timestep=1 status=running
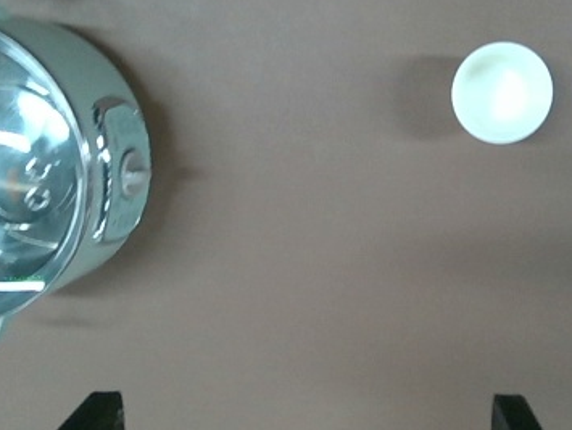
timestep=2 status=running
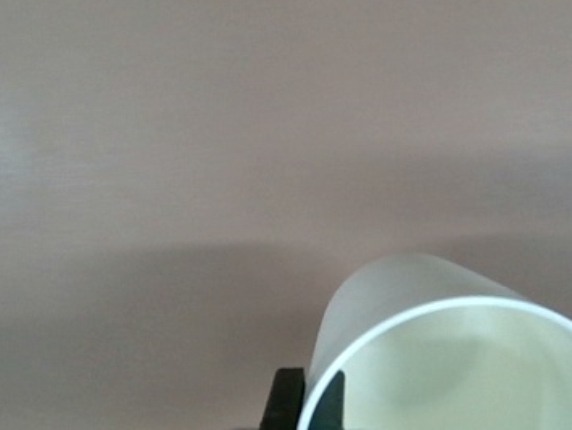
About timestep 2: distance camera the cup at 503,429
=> 19.7 cm
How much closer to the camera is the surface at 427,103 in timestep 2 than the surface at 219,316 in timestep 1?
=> 35.6 cm
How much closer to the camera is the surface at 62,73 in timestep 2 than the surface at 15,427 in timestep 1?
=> 42.4 cm
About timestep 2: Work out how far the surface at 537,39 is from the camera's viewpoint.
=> 27.6 cm
